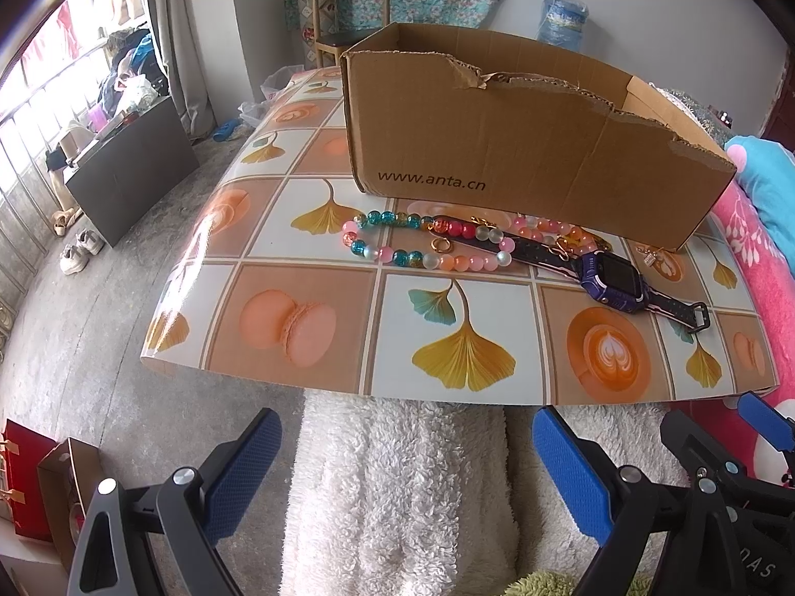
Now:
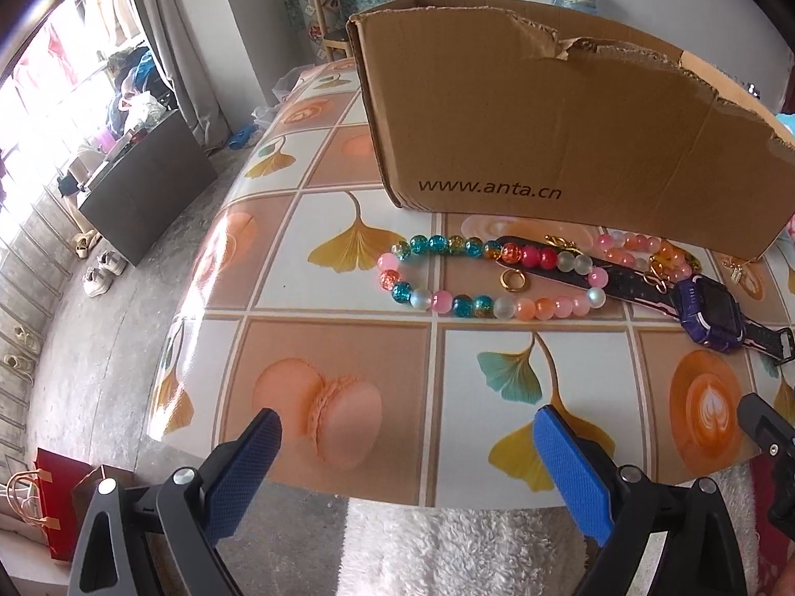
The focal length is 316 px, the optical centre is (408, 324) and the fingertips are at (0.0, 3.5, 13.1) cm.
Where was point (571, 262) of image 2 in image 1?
[486, 233]
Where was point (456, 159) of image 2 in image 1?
[406, 157]
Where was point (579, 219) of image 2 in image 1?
[501, 207]
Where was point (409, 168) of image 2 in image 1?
[372, 162]
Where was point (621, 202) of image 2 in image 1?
[536, 194]
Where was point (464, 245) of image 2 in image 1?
[407, 218]
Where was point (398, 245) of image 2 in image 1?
[358, 216]
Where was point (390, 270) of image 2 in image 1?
[350, 232]
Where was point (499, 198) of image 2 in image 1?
[438, 188]
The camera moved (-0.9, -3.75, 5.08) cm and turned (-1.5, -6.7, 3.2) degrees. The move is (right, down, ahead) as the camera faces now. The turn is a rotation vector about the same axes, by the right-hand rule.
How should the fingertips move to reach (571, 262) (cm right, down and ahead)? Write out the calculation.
In image 1: (486, 233)
Lens distortion: too large to triangulate
Depth by eye ≈ 13.6 cm
Right of the camera ≈ 7.9 cm
Down from the camera ≈ -3.0 cm
Offset = (right, down, depth) - fingertips = (7.9, -3.0, 13.6) - (0.0, 3.5, 13.1) = (7.9, -6.5, 0.5) cm
Would the fingertips close on that exact spot? no
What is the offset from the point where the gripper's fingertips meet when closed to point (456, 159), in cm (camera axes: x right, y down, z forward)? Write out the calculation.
In image 1: (406, 157)
Lens distortion: too large to triangulate
Depth by eye ≈ 13.8 cm
Right of the camera ≈ 2.4 cm
Down from the camera ≈ -8.0 cm
Offset = (right, down, depth) - fingertips = (2.4, -8.0, 13.8) - (0.0, 3.5, 13.1) = (2.4, -11.5, 0.7) cm
Would the fingertips close on that exact spot? no
